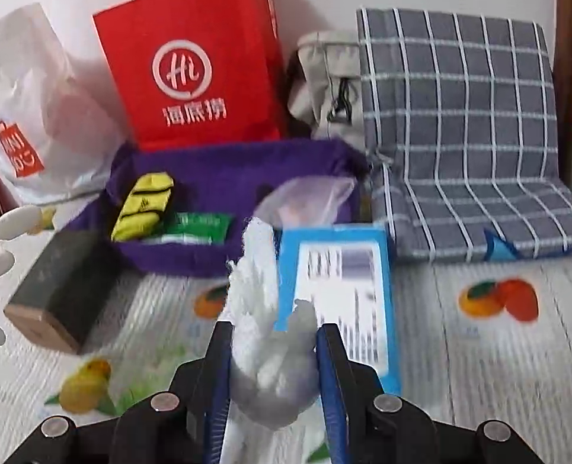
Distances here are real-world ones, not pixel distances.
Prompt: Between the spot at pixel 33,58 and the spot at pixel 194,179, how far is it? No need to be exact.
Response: 303 millimetres

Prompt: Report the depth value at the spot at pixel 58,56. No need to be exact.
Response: 415 millimetres

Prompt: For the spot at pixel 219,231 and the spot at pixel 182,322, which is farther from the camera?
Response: the spot at pixel 219,231

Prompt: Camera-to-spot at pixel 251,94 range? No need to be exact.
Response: 462 millimetres

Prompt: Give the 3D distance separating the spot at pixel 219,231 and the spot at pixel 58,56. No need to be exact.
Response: 363 millimetres

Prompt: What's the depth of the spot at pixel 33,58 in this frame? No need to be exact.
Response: 373 millimetres

